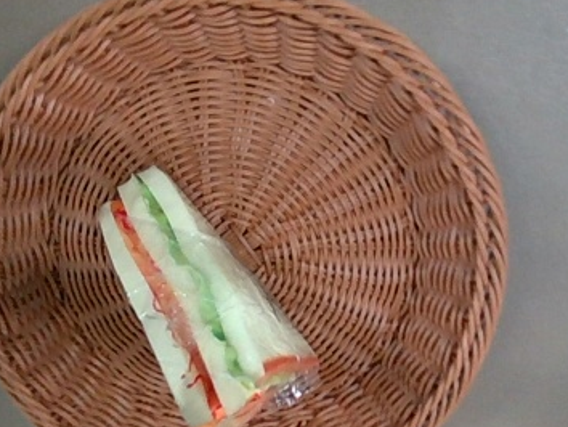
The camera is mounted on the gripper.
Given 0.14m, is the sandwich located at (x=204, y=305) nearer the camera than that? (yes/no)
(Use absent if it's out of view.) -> No.
